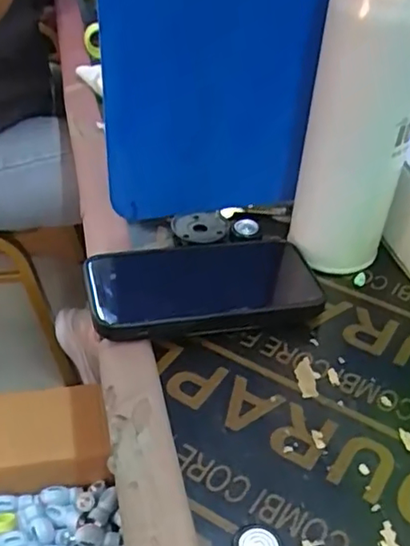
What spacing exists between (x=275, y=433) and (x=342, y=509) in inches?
2.10

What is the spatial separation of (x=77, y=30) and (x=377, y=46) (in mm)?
491

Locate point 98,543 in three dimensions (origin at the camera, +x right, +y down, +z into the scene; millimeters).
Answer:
(-162, 412, 864)

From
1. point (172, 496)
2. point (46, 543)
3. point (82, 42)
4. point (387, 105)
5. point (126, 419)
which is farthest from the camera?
point (46, 543)

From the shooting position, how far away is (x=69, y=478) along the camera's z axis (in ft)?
3.06

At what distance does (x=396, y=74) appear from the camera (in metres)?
0.35

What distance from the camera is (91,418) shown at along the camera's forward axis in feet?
3.08

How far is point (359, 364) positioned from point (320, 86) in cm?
17.1

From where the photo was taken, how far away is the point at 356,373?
1.174 feet

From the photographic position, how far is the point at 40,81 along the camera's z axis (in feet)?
3.04

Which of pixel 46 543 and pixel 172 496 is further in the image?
pixel 46 543

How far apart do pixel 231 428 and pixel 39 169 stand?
68.2 cm

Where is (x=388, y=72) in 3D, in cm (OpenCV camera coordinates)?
(10.2, -11.0, 35.2)

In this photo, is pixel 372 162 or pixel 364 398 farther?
pixel 372 162

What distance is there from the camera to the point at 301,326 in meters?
0.39

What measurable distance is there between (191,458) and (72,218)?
0.71 metres

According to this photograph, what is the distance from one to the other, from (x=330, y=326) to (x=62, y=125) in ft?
2.31

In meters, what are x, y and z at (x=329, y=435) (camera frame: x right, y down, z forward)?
(0.068, 0.090, 0.322)

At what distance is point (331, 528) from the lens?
10.98 inches

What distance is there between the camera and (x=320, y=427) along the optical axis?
32.6cm

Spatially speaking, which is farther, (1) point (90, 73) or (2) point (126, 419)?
(1) point (90, 73)

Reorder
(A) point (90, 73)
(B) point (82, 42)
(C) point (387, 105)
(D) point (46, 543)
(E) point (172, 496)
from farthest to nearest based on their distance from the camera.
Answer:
(D) point (46, 543)
(B) point (82, 42)
(A) point (90, 73)
(C) point (387, 105)
(E) point (172, 496)

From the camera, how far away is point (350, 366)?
1.185 feet
